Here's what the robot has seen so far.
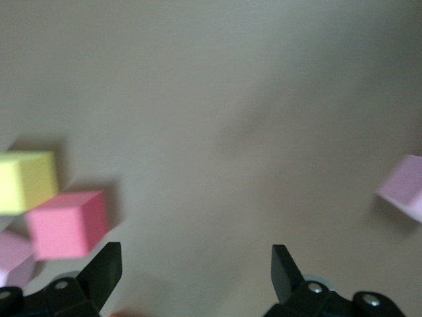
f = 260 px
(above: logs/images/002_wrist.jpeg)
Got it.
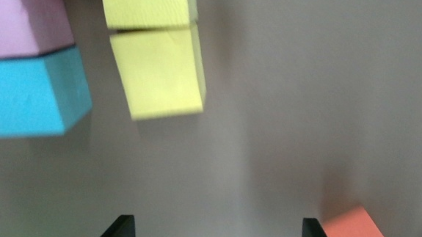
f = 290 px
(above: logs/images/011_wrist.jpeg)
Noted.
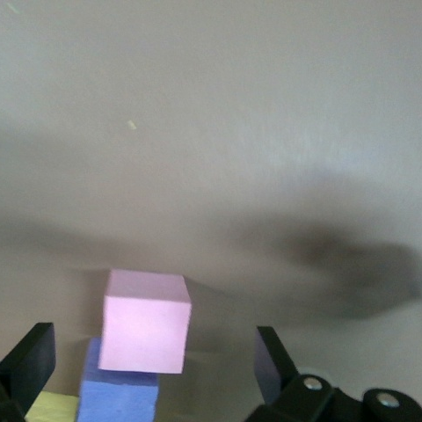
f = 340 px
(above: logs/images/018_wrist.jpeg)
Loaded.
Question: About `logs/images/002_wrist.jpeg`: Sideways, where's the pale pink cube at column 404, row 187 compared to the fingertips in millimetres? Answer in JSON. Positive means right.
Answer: {"right_mm": 240}

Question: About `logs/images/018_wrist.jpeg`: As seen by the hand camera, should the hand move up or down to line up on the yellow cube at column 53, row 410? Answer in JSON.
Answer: {"answer": "down"}

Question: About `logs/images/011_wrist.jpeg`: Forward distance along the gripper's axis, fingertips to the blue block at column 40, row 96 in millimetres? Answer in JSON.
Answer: {"answer_mm": 59}

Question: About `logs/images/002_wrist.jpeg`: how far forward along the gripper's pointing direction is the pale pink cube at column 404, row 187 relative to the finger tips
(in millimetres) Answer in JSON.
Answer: {"answer_mm": 143}

